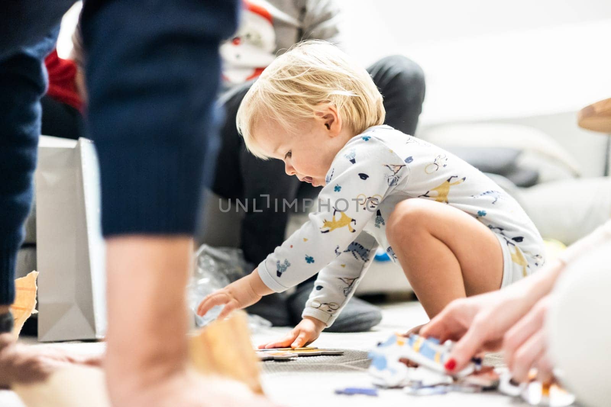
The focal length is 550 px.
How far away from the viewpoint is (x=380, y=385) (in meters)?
0.57

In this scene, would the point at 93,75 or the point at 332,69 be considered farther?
the point at 332,69

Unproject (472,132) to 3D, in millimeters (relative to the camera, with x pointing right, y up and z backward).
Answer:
(796, 340, -2602)

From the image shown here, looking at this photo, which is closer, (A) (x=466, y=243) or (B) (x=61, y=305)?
(A) (x=466, y=243)

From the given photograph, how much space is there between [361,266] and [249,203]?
0.45 meters

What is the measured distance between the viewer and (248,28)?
1.46m

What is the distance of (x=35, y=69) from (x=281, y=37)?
1.05 metres

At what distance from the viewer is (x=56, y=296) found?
1.10 m

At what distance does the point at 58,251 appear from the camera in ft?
3.73

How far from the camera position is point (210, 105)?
344mm

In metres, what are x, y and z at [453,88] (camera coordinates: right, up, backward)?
(0.78, 0.61, -2.89)

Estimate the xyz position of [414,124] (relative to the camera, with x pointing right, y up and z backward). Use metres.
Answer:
(0.24, 0.17, -1.20)

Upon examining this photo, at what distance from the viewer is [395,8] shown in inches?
111

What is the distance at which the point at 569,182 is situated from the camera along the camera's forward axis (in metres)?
2.16

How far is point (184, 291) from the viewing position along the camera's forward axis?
1.09 feet

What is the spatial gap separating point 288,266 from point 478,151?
5.57 ft

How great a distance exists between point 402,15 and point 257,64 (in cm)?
158

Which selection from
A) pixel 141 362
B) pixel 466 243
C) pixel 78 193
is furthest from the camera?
pixel 78 193

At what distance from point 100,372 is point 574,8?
2.74 metres

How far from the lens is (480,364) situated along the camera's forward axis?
0.54 meters

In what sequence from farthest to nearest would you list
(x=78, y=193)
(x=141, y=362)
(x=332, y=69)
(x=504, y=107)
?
(x=504, y=107) → (x=78, y=193) → (x=332, y=69) → (x=141, y=362)

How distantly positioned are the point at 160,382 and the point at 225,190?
1.20 m

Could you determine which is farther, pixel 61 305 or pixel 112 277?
pixel 61 305
